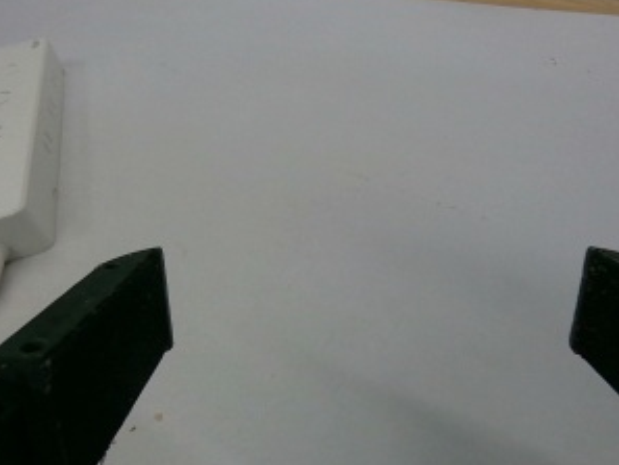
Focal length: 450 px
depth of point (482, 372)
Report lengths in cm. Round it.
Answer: 14 centimeters
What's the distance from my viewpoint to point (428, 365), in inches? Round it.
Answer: 6 inches
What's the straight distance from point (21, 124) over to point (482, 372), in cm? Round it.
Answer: 26 centimeters
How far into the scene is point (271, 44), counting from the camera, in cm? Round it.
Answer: 34 centimeters
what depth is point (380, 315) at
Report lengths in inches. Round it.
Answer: 6 inches
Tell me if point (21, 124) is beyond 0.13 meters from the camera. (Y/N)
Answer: Y
